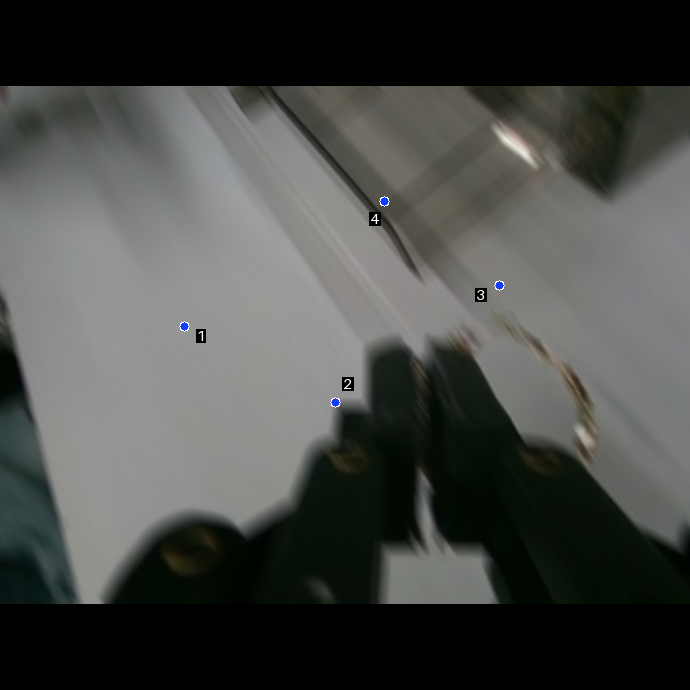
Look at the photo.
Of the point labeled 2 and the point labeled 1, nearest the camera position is the point labeled 2.
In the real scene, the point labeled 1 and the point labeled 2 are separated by 8 centimeters, point to point.
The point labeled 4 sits 20 centimeters from the camera.
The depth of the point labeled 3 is 17 centimeters.
